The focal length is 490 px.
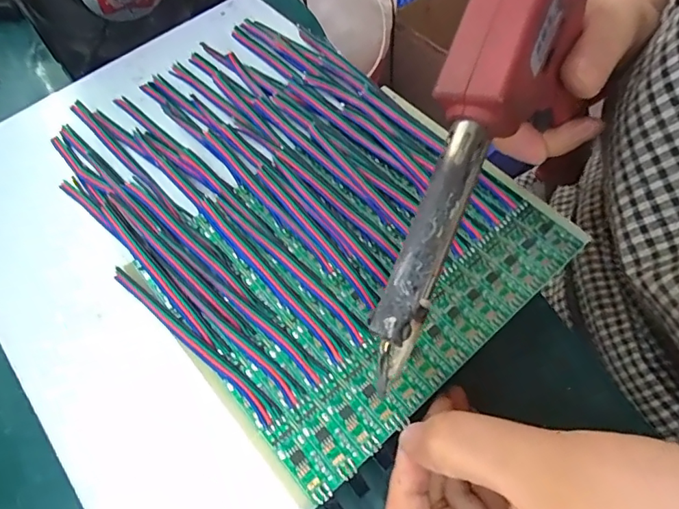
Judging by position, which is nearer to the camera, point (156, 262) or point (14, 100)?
point (156, 262)

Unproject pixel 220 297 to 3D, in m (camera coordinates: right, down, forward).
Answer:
(-0.052, 0.019, 0.213)

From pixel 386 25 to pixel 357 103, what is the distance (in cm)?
50.8

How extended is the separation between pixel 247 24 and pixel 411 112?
4.65 inches

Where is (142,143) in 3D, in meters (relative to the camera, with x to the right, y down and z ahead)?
(-0.102, -0.058, 0.249)

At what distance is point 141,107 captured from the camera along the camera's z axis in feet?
0.861

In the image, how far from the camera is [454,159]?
171 millimetres

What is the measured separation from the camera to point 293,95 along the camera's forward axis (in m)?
0.261

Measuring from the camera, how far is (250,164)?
9.45 inches

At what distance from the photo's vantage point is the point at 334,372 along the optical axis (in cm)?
19.7

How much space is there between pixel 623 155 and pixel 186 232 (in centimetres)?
19.4

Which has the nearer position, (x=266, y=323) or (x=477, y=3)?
(x=477, y=3)

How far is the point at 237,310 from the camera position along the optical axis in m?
0.210

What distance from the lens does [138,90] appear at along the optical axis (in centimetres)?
27.1

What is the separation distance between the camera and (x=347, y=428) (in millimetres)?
188

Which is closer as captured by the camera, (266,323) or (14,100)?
(266,323)

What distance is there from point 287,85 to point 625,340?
0.742ft

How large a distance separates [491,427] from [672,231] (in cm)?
11.0

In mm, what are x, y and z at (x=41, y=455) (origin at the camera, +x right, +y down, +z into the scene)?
(-134, 91, 218)

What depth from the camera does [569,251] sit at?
0.728 feet

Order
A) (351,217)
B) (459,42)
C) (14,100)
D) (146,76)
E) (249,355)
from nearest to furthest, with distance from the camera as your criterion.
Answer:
(459,42)
(249,355)
(351,217)
(146,76)
(14,100)

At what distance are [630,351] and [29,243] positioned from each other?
309 mm

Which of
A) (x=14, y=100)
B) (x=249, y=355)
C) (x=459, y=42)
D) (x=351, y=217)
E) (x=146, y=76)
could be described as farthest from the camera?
(x=14, y=100)
